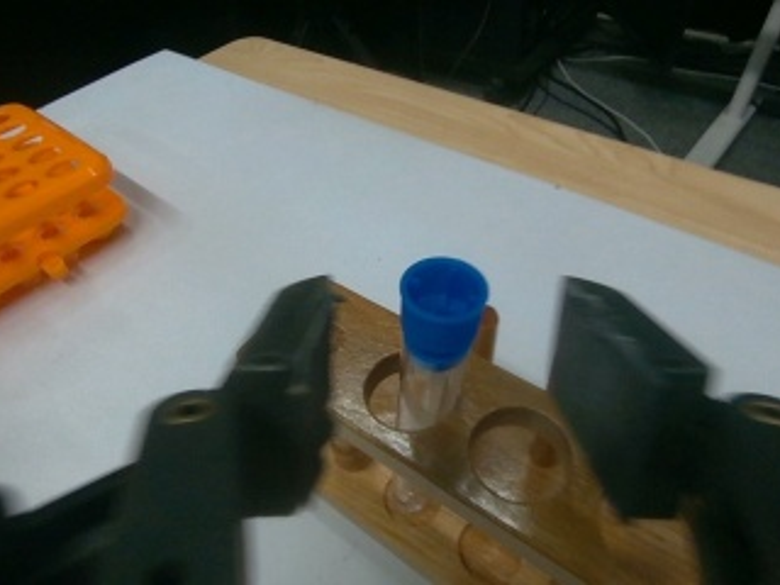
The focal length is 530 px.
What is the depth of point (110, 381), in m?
0.244
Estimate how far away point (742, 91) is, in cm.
135.2
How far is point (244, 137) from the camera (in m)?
0.381
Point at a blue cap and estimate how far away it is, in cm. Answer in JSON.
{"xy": [444, 288], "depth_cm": 9.7}
